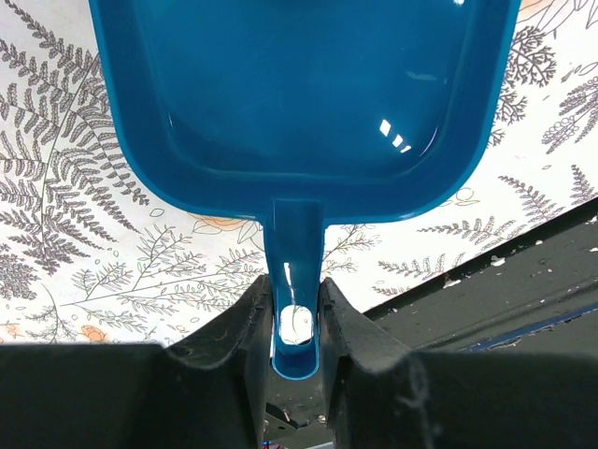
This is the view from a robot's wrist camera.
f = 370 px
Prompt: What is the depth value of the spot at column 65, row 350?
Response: 1.3 inches.

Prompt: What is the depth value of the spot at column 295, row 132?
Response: 5.2 inches.

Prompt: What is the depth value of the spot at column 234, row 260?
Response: 8.1 inches.

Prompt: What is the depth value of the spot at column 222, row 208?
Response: 4.8 inches.

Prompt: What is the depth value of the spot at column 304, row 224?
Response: 4.9 inches.

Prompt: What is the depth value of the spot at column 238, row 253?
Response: 8.0 inches.

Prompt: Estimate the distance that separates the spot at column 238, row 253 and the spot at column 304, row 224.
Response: 3.4 inches.

